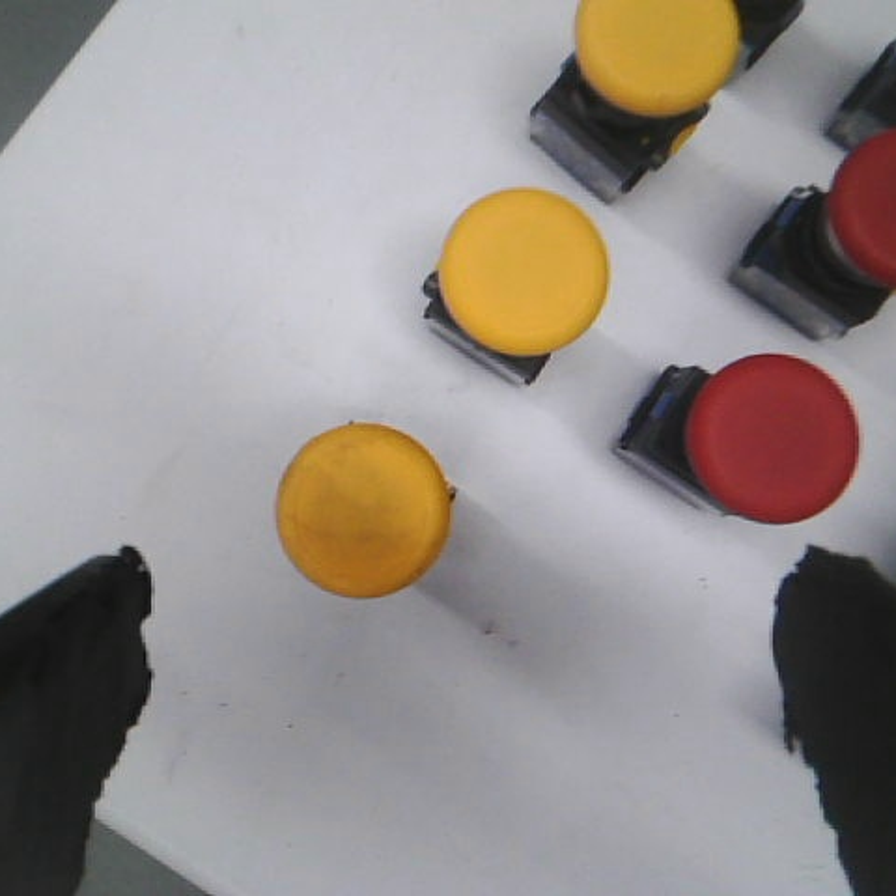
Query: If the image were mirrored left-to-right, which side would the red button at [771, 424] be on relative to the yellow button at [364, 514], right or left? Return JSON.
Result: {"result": "left"}
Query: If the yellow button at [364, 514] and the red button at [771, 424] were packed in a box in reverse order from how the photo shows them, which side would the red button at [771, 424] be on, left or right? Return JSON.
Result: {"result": "left"}
